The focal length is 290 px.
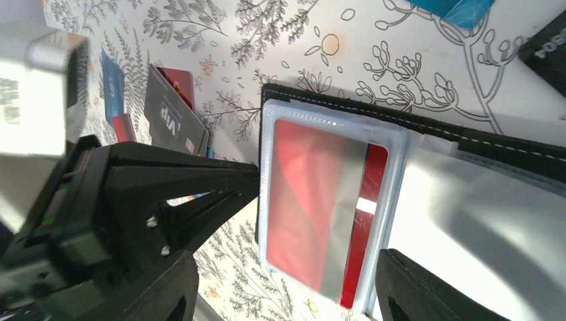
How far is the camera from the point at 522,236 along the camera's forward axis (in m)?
0.088

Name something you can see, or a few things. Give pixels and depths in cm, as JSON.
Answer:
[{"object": "red credit card", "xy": [364, 227], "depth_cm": 12.2}, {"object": "black printed card", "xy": [170, 124], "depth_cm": 23.5}]

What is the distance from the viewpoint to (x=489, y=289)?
0.097 meters

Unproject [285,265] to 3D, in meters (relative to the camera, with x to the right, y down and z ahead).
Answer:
(0.001, 0.056, 0.157)

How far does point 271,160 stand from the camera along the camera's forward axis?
142 mm

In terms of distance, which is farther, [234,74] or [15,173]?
[234,74]

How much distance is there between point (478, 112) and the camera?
96 millimetres

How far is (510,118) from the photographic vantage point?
0.090m

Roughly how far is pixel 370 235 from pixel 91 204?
0.116 m

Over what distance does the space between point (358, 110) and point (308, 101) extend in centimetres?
2.7

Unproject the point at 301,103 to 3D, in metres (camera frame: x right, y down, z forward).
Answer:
(0.008, -0.029, 0.141)

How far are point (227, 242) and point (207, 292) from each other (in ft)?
0.282

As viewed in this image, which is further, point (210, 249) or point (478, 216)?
point (210, 249)

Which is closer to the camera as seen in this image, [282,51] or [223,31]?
[282,51]

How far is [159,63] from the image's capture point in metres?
0.230

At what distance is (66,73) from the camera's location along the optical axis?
0.325ft

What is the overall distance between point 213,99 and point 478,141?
154 millimetres

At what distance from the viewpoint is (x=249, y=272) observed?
0.217 m
